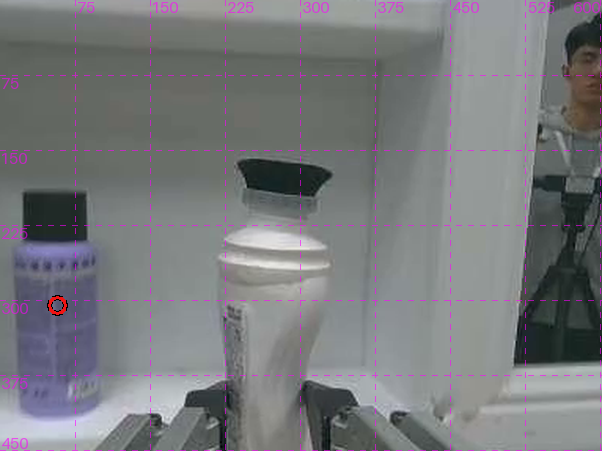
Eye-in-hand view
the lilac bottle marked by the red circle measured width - 0.043 m
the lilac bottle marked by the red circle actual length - 0.119 m
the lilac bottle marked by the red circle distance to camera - 0.323 m
